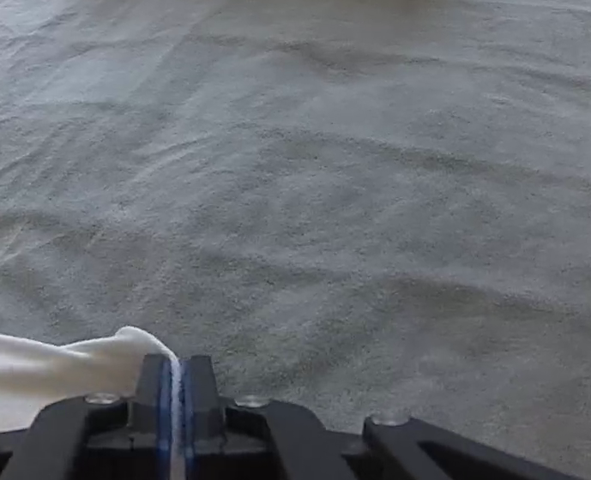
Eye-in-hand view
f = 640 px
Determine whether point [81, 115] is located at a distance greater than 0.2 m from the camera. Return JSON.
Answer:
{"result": true}
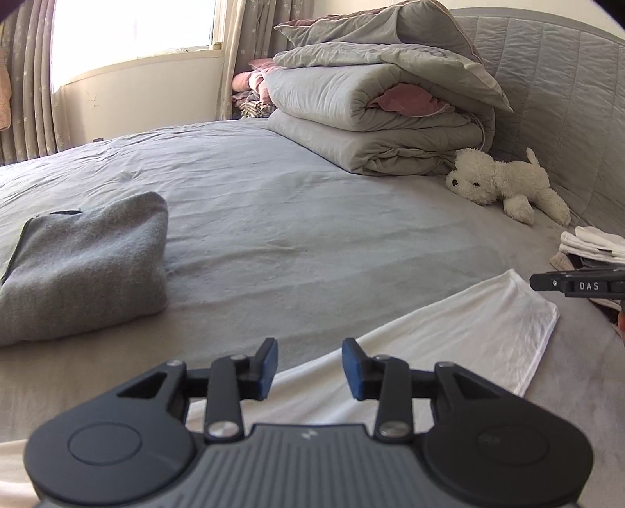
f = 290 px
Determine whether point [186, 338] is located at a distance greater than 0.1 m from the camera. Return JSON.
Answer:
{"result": true}
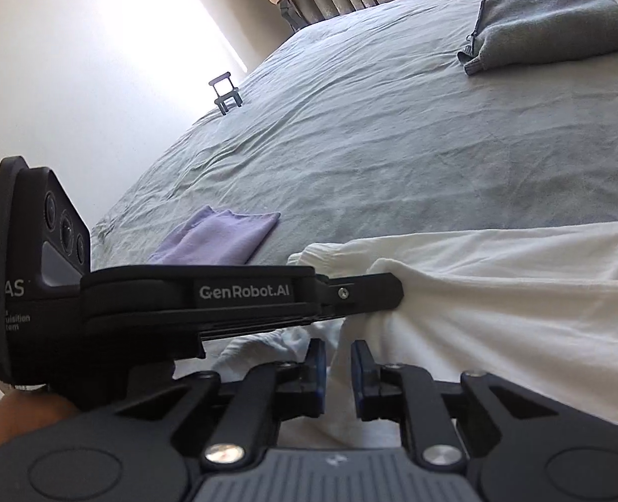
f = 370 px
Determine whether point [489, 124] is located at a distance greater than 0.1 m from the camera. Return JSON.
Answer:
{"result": true}
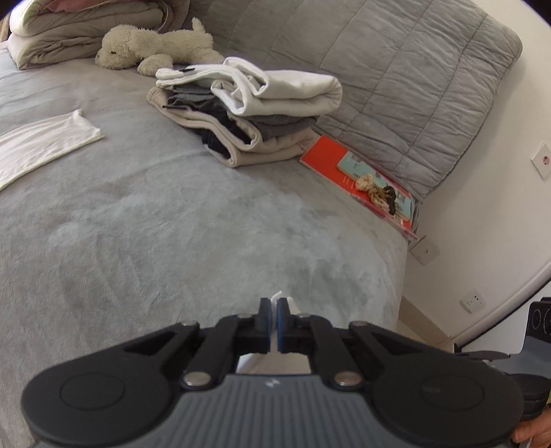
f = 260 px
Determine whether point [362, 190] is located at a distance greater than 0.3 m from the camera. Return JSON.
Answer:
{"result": true}
